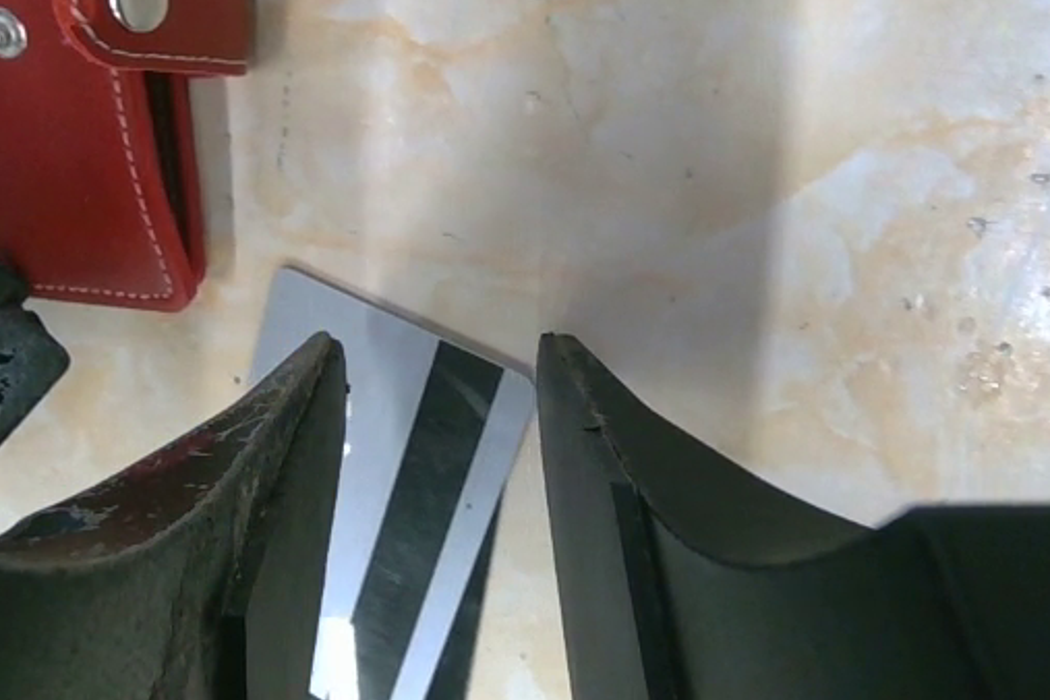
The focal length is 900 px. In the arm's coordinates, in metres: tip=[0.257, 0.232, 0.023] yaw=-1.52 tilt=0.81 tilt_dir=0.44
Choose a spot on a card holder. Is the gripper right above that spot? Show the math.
Card holder: pixel (32, 13)
Where the gripper would land: (467, 333)
Error right in the image ≈ -0.067 m
Error up in the image ≈ 0.054 m
Image right, in the arm's axes = (cos(yaw), sin(yaw)) = (cos(-1.52), sin(-1.52)) = (0.051, -0.999)
Image up, in the arm's axes = (-sin(yaw), cos(yaw)) = (0.999, 0.051)
Move = error right × image right + error up × image up = -0.067 × (0.051, -0.999) + 0.054 × (0.999, 0.051) = (0.051, 0.070) m
Goal = tip + move = (0.257, 0.232) + (0.051, 0.070) = (0.308, 0.302) m
Length of the move = √(0.051² + 0.070²) = 0.087 m
Lined up (within 0.02 m)? 0.087 ≥ 0.02, so no
